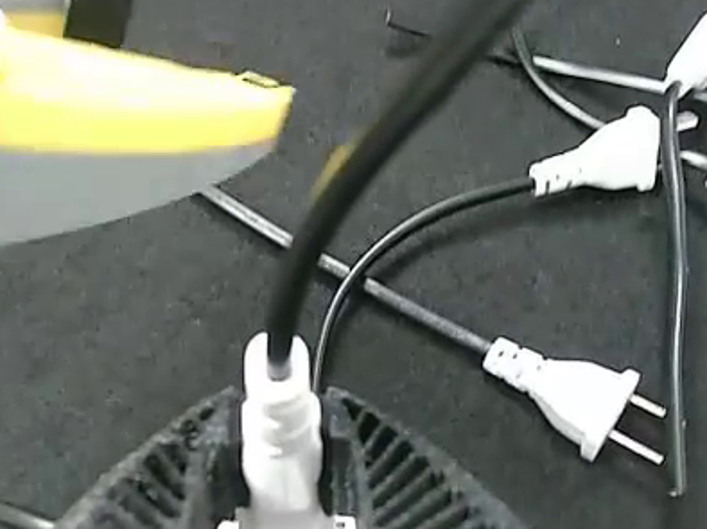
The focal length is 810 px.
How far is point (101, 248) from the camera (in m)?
0.256
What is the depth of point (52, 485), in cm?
21.8
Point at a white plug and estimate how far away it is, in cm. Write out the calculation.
Position in the image: (282, 463)
Endpoints: (241, 448), (321, 439)
Apparent span = √((321 − 241)² + (448 − 439)²) = 81 px
Real span ≈ 1.2 cm
Distance = focal length × real span / apparent span = 810 × 1.2 / 81 = 12.0 cm
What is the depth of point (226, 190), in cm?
26.6
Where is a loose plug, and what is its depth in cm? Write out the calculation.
Position in the image: (573, 397)
Endpoints: (564, 437), (583, 360)
Apparent span = √((583 − 564)² + (437 − 360)²) = 79 px
Real span ≈ 2.1 cm
Distance = focal length × real span / apparent span = 810 × 2.1 / 79 = 21.5 cm
